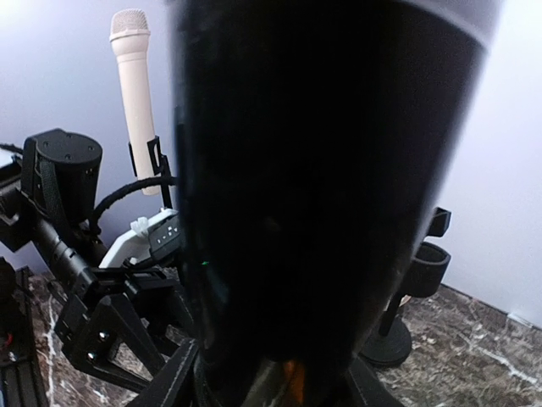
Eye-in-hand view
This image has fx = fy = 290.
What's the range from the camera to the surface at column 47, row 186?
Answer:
About 179 millimeters.
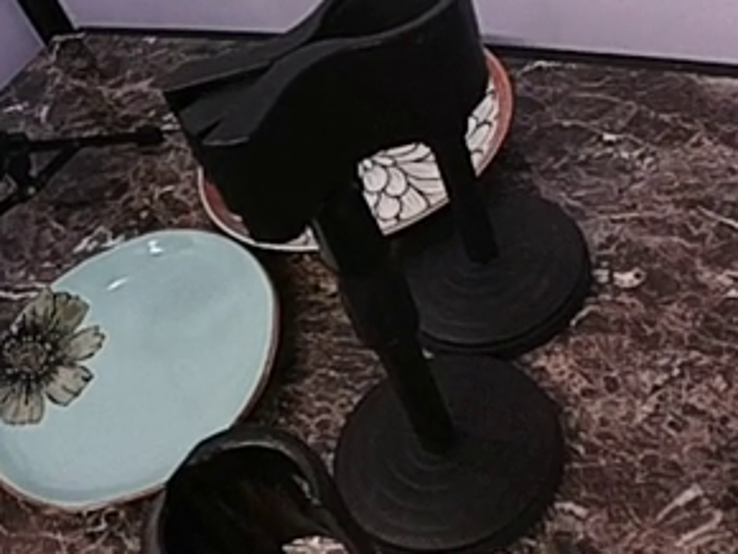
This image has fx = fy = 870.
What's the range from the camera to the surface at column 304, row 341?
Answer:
About 486 millimeters.
